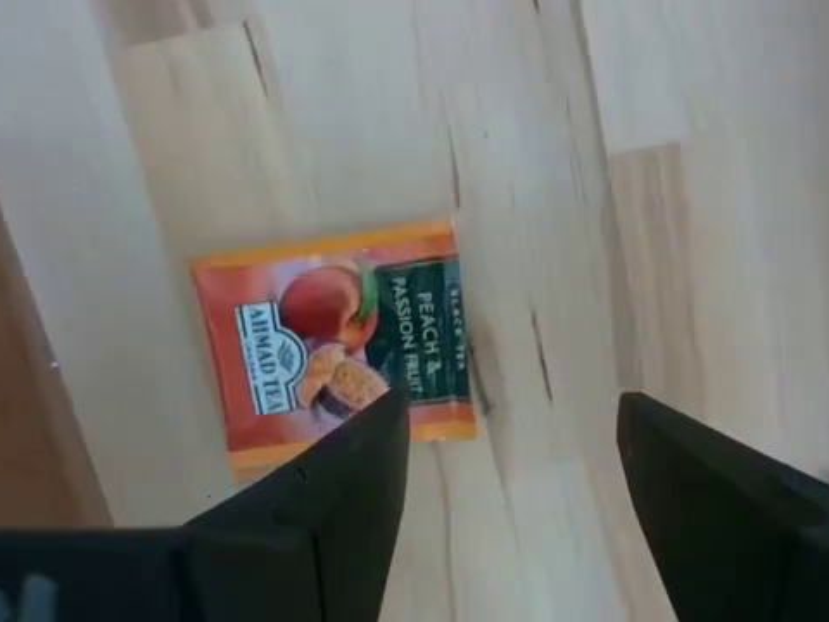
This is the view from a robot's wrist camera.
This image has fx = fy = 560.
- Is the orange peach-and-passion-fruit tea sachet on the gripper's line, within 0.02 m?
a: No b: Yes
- a
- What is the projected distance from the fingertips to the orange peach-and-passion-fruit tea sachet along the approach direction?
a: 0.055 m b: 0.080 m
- a
